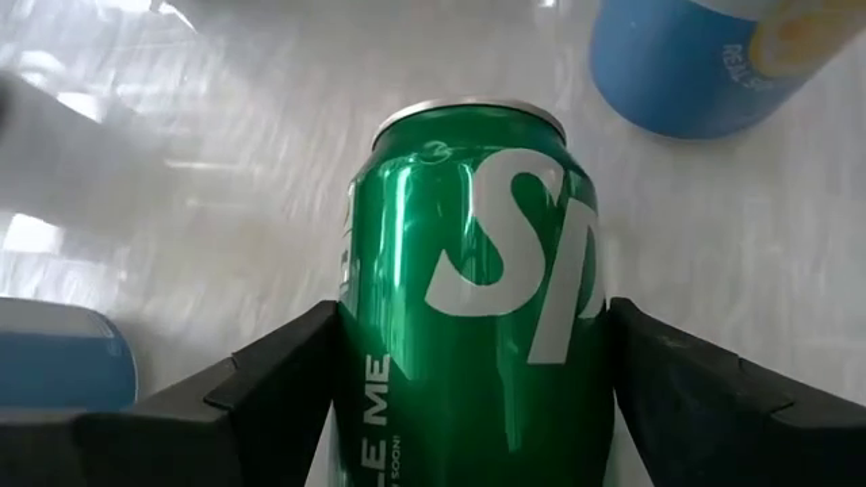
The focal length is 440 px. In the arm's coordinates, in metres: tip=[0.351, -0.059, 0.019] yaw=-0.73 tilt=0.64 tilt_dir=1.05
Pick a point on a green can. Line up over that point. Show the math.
Green can: pixel (474, 311)
Where the gripper would land: (476, 324)
Offset right in the image ≈ 0.001 m
Offset up in the image ≈ -0.001 m
Image right, in the arm's axes = (cos(yaw), sin(yaw)) = (cos(-0.73), sin(-0.73)) = (0.745, -0.667)
Image up, in the arm's axes = (-sin(yaw), cos(yaw)) = (0.667, 0.745)
Move = offset right * image right + offset up * image up = 0.001 * (0.745, -0.667) + (-0.001) * (0.667, 0.745) = (0.000, -0.001) m
Goal = tip + move = (0.351, -0.059) + (0.000, -0.001) = (0.351, -0.060) m
Distance to move = sqrt(0.000^2 + (-0.001)^2) = 0.001 m
Lined up to begin with (within 0.02 m)? 0.001 < 0.02, so yes
